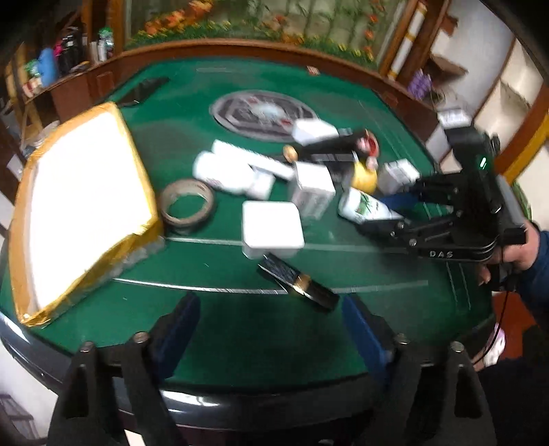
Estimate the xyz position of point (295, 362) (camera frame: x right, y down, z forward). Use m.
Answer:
(0.020, 0.102, 0.148)

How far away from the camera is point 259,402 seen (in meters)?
0.118

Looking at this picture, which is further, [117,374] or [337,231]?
[337,231]

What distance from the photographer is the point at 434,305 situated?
0.643 ft

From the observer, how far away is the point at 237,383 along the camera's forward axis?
0.132 metres

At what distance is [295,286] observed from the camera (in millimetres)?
163

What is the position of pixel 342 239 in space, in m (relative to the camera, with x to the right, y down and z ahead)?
(0.076, 0.003, 0.216)

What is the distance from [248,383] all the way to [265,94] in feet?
1.530

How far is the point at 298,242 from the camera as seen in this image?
17.6 cm

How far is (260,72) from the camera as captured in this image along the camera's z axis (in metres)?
0.448

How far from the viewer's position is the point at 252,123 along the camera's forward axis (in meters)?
0.294

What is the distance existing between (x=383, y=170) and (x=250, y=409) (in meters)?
0.309

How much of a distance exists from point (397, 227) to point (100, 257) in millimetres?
250

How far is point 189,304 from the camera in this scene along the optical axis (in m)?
0.094

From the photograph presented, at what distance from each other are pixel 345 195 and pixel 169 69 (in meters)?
0.610

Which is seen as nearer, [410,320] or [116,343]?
[116,343]

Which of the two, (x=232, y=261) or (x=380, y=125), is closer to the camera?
(x=232, y=261)

